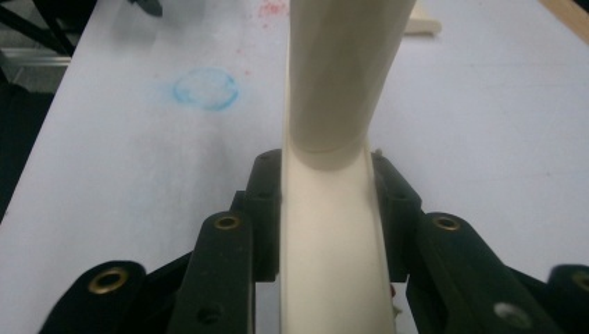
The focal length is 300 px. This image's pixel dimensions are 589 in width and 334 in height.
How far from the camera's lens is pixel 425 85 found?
10.04 inches

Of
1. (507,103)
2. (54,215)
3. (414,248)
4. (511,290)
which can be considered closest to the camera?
(511,290)

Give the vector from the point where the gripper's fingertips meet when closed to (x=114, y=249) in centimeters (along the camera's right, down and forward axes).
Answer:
(-10.2, 3.7, 4.4)

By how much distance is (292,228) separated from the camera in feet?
0.270

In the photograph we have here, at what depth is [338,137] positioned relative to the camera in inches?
3.52

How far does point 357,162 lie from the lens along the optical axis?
0.313 ft

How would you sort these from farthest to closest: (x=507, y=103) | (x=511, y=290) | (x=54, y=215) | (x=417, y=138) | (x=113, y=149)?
(x=507, y=103) > (x=417, y=138) > (x=113, y=149) > (x=54, y=215) > (x=511, y=290)

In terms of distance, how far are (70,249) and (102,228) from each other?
0.017 meters

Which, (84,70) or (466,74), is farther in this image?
(466,74)

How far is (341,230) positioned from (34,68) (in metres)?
1.450

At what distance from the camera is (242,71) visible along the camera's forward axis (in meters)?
0.244

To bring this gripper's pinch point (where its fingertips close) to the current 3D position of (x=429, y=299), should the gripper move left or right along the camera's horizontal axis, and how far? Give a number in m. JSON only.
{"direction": "right", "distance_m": 0.021}

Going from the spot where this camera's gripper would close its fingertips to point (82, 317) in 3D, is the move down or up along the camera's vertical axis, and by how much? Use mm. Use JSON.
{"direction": "down", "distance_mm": 18}

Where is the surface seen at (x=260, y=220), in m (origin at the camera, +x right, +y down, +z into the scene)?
(-0.009, 0.014, 0.080)

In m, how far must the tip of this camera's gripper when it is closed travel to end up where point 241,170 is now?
0.090

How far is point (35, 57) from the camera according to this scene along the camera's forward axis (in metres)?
1.127

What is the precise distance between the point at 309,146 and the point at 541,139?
232mm

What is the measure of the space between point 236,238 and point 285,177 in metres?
0.030

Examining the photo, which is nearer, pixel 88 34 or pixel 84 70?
pixel 84 70

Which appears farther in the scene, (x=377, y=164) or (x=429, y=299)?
(x=377, y=164)

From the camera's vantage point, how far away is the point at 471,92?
25.6 cm

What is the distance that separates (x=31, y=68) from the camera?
109.6cm

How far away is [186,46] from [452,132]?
0.226 m

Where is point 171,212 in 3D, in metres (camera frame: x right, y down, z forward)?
(-0.070, 0.026, 0.171)

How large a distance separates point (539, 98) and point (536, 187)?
0.103 m

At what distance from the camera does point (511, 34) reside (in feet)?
1.037

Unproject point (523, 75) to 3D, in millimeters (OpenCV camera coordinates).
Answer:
(211, -84, 276)
